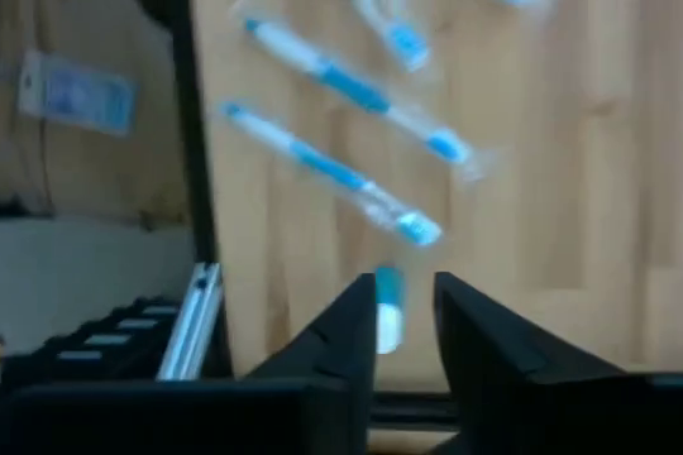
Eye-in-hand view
The axial distance from the jaws to the toothbrush at pixel <399, 219> is 7 in.
